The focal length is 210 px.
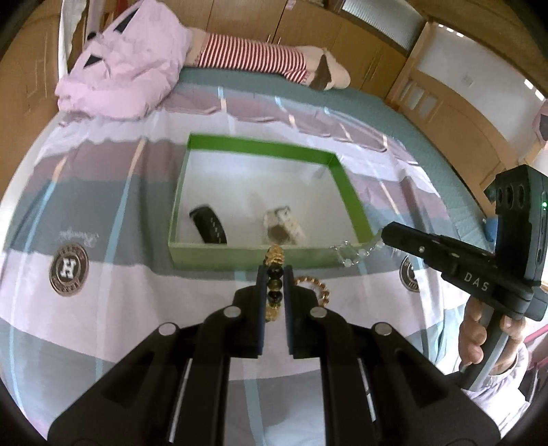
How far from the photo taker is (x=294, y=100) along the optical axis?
685 millimetres

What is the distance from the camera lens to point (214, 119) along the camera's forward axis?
0.463 m

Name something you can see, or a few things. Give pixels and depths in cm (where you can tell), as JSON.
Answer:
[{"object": "striped plush toy", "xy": [260, 58], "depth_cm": 76.4}, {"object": "white watch", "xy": [283, 232]}, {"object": "striped bedspread", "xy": [113, 261], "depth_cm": 22.0}, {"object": "brown bead bracelet", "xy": [315, 290]}, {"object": "green box", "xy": [240, 256], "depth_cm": 23.4}, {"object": "black watch", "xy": [209, 228], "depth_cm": 24.3}]

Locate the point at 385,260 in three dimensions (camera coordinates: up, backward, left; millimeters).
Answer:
(-82, -358, -214)

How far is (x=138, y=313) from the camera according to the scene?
7.67 inches

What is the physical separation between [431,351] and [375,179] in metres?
0.443

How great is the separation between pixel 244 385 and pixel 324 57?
3.979 ft

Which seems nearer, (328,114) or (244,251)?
(244,251)

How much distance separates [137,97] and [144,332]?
1.583 ft

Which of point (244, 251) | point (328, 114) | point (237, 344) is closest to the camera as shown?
point (237, 344)

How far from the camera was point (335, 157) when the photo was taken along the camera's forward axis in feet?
1.257

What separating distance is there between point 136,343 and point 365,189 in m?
0.515

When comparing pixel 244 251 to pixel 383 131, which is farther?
pixel 383 131

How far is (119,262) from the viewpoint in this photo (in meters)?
0.222

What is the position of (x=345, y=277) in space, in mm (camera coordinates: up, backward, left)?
(-94, -314, -114)

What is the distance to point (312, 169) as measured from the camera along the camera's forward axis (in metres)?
0.412

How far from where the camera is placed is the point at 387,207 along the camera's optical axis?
446 mm

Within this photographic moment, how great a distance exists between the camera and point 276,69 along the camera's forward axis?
32.47 inches
